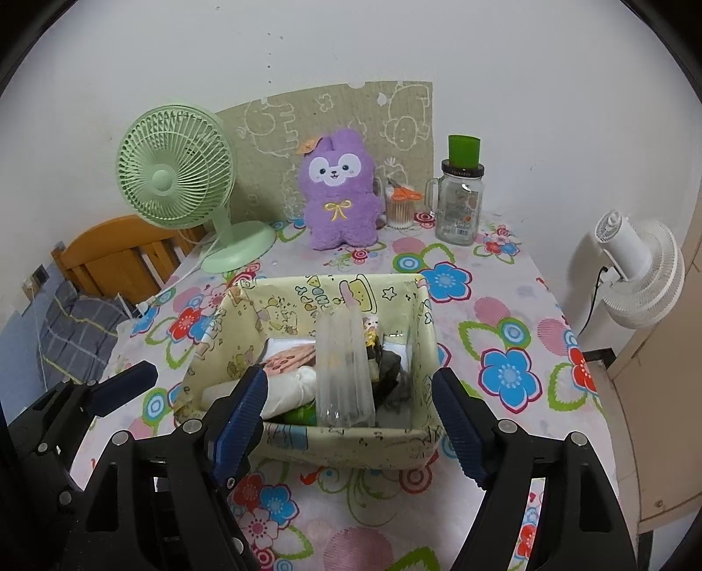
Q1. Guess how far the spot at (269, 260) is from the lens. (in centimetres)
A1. 47.5

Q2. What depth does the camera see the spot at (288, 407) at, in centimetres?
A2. 19.3

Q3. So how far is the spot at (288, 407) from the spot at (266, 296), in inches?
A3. 5.0

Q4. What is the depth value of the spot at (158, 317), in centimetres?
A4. 39.8

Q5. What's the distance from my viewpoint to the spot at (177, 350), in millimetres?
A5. 337

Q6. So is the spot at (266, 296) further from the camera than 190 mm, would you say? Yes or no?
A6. Yes.

